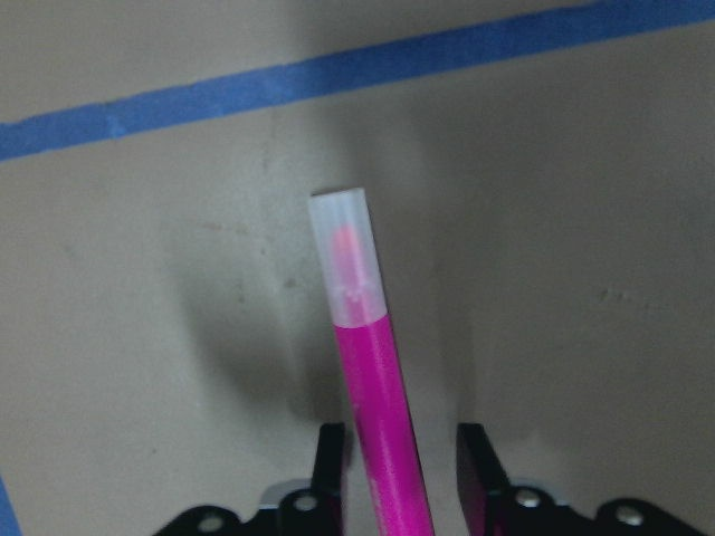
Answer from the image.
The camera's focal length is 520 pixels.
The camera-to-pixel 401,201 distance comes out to 14.4 centimeters.
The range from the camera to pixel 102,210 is 14.7 centimeters.
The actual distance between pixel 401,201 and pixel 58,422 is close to 12.5 centimeters.
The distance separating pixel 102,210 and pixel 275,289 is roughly 5.4 centimeters.
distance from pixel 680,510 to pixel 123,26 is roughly 21.7 centimeters
